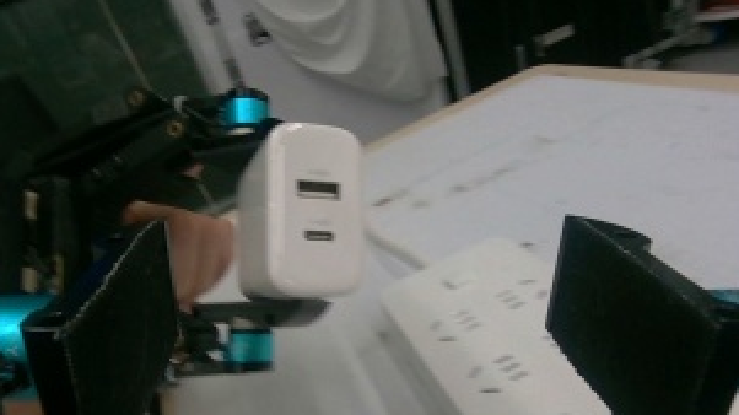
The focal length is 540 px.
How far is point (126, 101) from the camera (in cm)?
18.6
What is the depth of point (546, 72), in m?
0.648
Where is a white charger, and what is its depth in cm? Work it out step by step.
Pixel: (300, 217)
Opposite edges: (300, 124), (300, 298)
Size in pixels = 298 - 124 = 174 px
Actual size: about 4.8 cm
Depth = focal length * actual size / size in pixels = 540 * 4.8 / 174 = 14.9 cm
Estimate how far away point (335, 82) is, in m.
1.830
